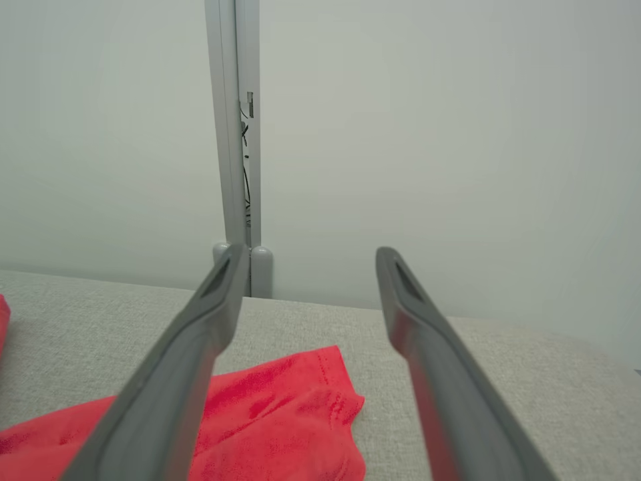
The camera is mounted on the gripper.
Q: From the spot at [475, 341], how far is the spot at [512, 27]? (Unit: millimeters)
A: 370
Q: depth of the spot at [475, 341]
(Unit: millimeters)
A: 308
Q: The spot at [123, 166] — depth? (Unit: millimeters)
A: 510
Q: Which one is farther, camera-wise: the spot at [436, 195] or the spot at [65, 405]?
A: spot at [436, 195]
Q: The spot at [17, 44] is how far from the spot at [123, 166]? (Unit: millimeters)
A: 205
